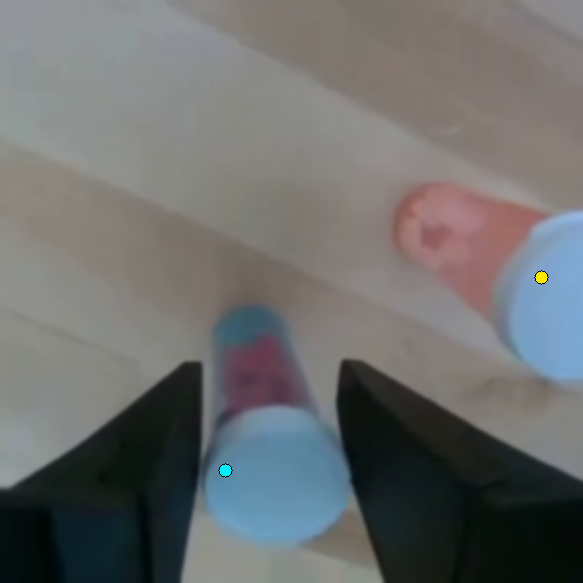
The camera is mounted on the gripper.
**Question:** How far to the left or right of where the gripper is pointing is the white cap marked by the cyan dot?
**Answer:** 10 millimetres to the left.

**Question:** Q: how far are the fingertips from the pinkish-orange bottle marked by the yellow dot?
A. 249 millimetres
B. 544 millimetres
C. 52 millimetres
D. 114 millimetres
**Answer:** C

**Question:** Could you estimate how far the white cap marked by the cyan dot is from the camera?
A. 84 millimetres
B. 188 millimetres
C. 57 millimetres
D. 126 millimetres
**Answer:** A

